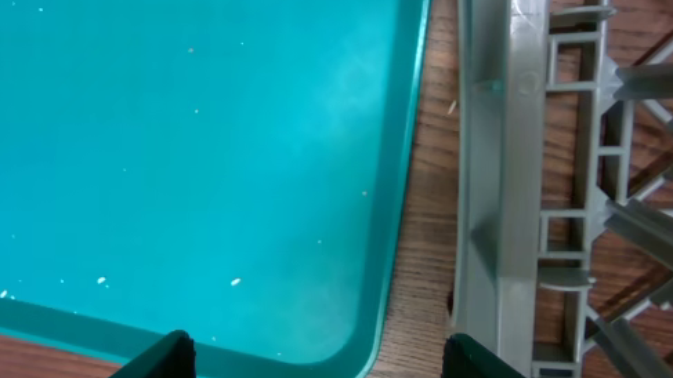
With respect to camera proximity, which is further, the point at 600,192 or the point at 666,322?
the point at 666,322

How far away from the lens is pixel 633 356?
17.1 cm

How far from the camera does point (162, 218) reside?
0.243 metres

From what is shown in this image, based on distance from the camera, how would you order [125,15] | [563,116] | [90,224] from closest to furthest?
[563,116]
[125,15]
[90,224]

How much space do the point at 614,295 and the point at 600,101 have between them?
92mm

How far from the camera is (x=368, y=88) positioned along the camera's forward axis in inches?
8.30

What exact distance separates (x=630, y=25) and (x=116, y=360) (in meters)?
0.303

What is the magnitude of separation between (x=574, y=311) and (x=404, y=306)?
76 millimetres

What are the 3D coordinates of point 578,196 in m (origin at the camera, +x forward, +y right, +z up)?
(0.196, 0.103, -0.003)

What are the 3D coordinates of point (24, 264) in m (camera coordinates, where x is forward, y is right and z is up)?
(0.266, -0.193, -0.046)

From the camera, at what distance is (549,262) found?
20.0 cm

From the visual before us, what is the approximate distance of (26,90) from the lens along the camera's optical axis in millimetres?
242

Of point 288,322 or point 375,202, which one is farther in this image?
point 288,322

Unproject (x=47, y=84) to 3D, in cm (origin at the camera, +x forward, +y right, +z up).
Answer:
(23.9, -15.9, 5.8)

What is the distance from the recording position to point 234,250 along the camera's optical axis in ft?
0.783

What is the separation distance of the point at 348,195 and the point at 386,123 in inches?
1.55

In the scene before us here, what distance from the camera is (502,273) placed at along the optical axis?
11.5 cm

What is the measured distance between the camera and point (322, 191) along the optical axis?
0.735ft

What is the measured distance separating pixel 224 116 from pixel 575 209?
167mm

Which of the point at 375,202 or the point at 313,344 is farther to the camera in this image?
the point at 313,344

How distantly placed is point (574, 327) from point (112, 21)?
10.51 inches

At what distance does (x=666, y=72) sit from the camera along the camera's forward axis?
0.492ft

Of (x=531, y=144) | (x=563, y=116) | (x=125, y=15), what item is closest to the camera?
(x=531, y=144)
